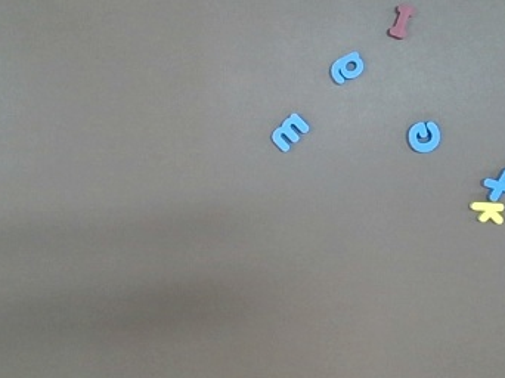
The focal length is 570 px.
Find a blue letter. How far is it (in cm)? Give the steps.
Position in the image: (285, 135)
Edge pixels: (276, 144), (302, 120)
Span in pixels = √((302 − 276)² + (144 − 120)²) = 35 px
True span ≈ 3.6 cm
Distance = focal length × true span ÷ span in pixels = 570 × 3.6 ÷ 35 = 58.6 cm
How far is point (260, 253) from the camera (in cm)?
60.6
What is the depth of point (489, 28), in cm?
57.3
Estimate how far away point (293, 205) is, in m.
0.599
